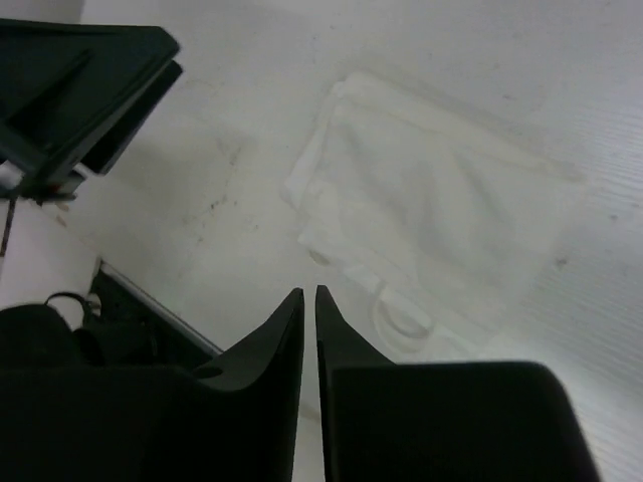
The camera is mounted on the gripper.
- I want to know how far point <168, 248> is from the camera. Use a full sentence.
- The depth of point <168, 248> is 0.382 m.
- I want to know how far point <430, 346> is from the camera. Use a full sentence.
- The depth of point <430, 346> is 0.264 m.
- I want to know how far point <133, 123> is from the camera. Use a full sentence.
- The depth of point <133, 123> is 0.218 m.
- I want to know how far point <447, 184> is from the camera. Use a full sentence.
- The depth of point <447, 184> is 0.256 m.
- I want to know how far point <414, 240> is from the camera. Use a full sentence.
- The depth of point <414, 240> is 0.267 m.
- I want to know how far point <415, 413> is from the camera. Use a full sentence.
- The depth of point <415, 413> is 0.031 m.
